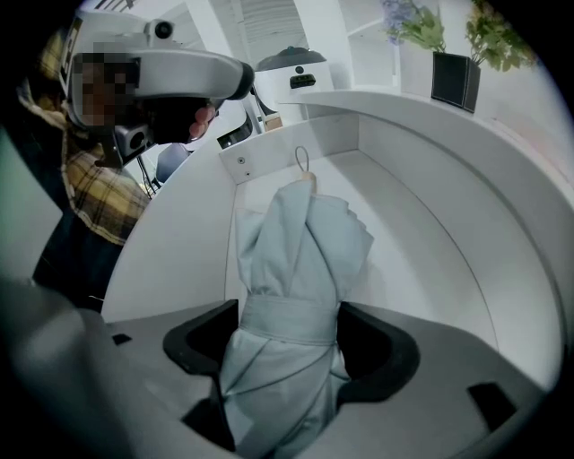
Compared with point (201, 198), is point (337, 122) farther from the camera? True or false?
true
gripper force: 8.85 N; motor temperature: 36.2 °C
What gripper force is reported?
8.85 N
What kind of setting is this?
It is a bright indoor room with white furniture and white walls.
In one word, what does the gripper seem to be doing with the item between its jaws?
Holding
Which sits in front relative to the camera, the open white drawer at (202, 234) or point (225, 191)? Reply in plain English.
The nearer one is the open white drawer at (202, 234).
So how far away from us is point (382, 283) in this picture (cm)? Reply in plain English.
It's 11.5 cm away.
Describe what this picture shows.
A gripper with dark jaws holds a folded light grey-blue umbrella over a white compartment, with a person in a yellow plaid shirt holding a similar device at the left and plants in a dark pot at the upper right.
